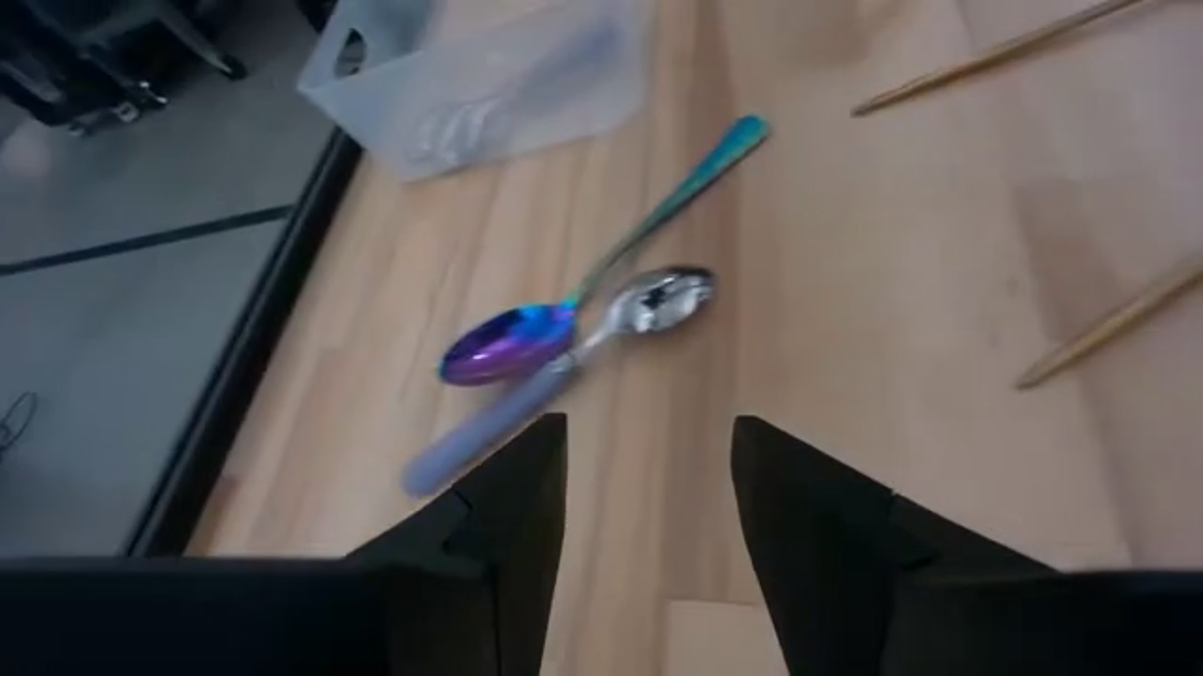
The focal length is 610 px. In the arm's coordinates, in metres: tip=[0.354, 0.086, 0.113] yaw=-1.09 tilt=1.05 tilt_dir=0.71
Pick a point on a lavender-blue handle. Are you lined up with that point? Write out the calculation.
Lavender-blue handle: pixel (482, 430)
Spot straight below the gripper: (773, 611)
Gap right in the image: about -0.110 m
Gap up in the image: about 0.082 m
Image right, in the arm's axes = (cos(yaw), sin(yaw)) = (cos(-1.09), sin(-1.09)) = (0.462, -0.887)
Image up, in the arm's axes = (-sin(yaw), cos(yaw)) = (0.887, 0.462)
Move = gap right * image right + gap up * image up = -0.110 * (0.462, -0.887) + 0.082 * (0.887, 0.462) = (0.022, 0.135) m
Goal = tip + move = (0.354, 0.086) + (0.022, 0.135) = (0.376, 0.221) m
Distance to move = sqrt(0.022^2 + 0.135^2) = 0.137 m
Lined up (within 0.02 m)? 0.137 >= 0.02, so no
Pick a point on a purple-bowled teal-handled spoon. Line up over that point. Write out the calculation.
Purple-bowled teal-handled spoon: pixel (523, 337)
Spot straight below the gripper: (773, 611)
Gap right in the image: about -0.087 m
Gap up in the image: about 0.117 m
Image right, in the arm's axes = (cos(yaw), sin(yaw)) = (cos(-1.09), sin(-1.09)) = (0.462, -0.887)
Image up, in the arm's axes = (-sin(yaw), cos(yaw)) = (0.887, 0.462)
Move = gap right * image right + gap up * image up = -0.087 * (0.462, -0.887) + 0.117 * (0.887, 0.462) = (0.064, 0.131) m
Goal = tip + move = (0.354, 0.086) + (0.064, 0.131) = (0.418, 0.217) m
Distance to move = sqrt(0.064^2 + 0.131^2) = 0.146 m
Lined up to begin with (within 0.02 m)? 0.146 >= 0.02, so no
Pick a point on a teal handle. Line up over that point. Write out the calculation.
Teal handle: pixel (745, 134)
Spot straight below the gripper: (773, 611)
Gap right in the image: about 0.027 m (measured parallel to the ground, though from here the point appears left of the landing spot)
Gap up in the image: about 0.224 m
Image right, in the arm's axes = (cos(yaw), sin(yaw)) = (cos(-1.09), sin(-1.09)) = (0.462, -0.887)
Image up, in the arm's axes = (-sin(yaw), cos(yaw)) = (0.887, 0.462)
Move = gap right * image right + gap up * image up = 0.027 * (0.462, -0.887) + 0.224 * (0.887, 0.462) = (0.211, 0.080) m
Goal = tip + move = (0.354, 0.086) + (0.211, 0.080) = (0.565, 0.166) m
Distance to move = sqrt(0.211^2 + 0.080^2) = 0.226 m
Lined up to begin with (within 0.02 m)? 0.226 >= 0.02, so no
